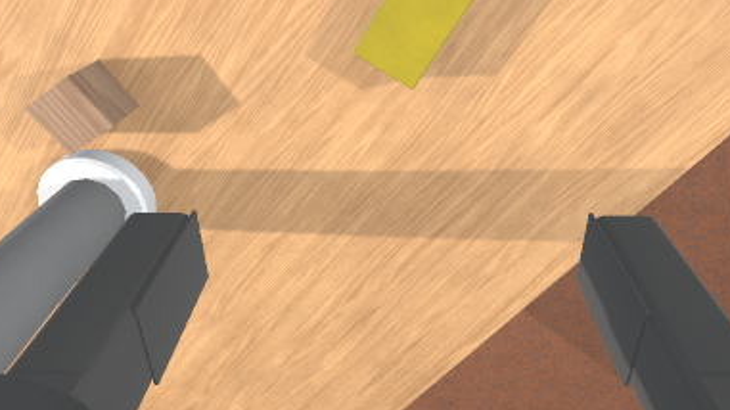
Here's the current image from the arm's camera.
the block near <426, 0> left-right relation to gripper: right
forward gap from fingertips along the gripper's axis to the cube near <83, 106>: 10.6 in
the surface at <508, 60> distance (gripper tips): 12.7 in
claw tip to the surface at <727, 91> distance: 15.8 in
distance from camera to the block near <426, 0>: 14.6 in
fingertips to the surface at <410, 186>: 13.6 in
